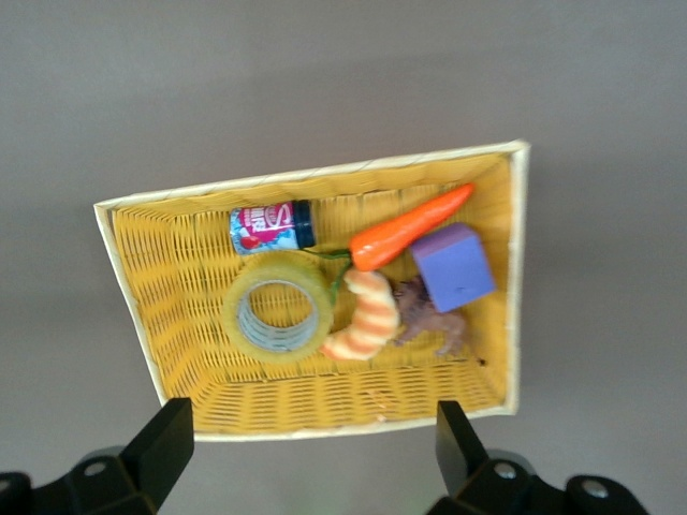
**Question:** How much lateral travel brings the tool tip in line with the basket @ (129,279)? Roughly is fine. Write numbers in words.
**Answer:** Left: twenty centimetres

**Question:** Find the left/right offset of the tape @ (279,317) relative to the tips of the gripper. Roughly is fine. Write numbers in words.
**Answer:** Left: six centimetres

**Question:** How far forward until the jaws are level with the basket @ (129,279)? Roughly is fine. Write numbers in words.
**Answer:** Twenty-five centimetres

